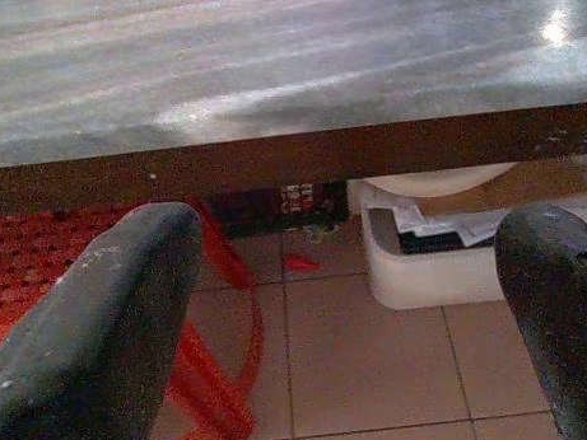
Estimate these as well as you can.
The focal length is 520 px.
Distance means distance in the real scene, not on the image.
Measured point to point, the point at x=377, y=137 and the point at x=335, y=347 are 70 centimetres apart.
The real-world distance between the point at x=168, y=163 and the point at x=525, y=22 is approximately 15 centimetres.
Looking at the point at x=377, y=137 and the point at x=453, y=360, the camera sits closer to the point at x=377, y=137.
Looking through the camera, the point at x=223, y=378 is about 67 centimetres away.
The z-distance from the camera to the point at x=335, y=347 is 86 centimetres.
